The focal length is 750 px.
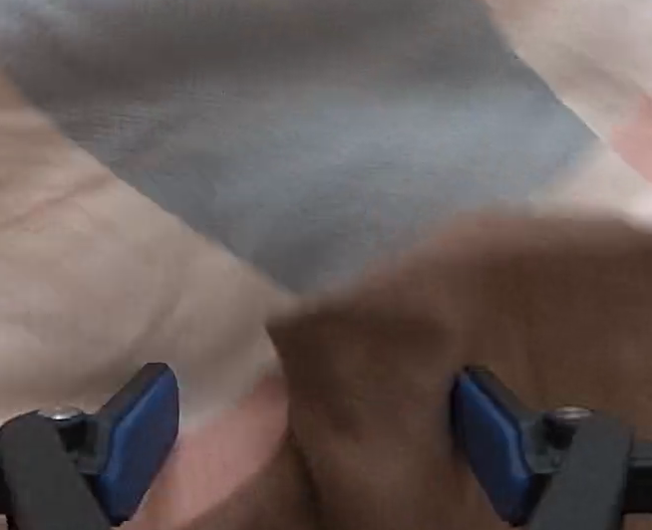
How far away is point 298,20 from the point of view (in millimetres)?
191

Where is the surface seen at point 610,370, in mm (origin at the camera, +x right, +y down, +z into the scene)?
(80, 30, 200)

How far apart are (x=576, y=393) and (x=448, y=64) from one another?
106mm

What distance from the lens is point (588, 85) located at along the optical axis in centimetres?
26.7

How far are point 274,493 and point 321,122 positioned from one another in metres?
0.09

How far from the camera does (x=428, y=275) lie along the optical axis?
17.0 cm

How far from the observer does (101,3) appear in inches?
6.28

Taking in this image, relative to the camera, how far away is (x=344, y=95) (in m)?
0.20

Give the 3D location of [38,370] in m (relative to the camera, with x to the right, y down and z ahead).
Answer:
(-0.056, 0.021, 0.138)

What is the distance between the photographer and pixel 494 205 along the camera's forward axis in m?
0.22

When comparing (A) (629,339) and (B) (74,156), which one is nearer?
(B) (74,156)

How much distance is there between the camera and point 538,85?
9.78 inches

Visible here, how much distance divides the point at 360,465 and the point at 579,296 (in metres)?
0.08

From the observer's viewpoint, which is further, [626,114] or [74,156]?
[626,114]

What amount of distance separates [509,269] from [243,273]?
0.07 metres

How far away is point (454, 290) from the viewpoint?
17.2cm

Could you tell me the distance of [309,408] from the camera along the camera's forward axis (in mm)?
156

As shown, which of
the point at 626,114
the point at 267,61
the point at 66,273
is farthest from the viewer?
the point at 626,114

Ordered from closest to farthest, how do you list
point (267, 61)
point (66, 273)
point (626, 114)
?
point (66, 273), point (267, 61), point (626, 114)

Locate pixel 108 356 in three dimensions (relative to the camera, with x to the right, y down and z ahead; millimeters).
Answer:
(-44, 19, 148)

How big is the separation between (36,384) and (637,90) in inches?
10.12

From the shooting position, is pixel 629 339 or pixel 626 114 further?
pixel 626 114

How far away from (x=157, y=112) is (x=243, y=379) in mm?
63
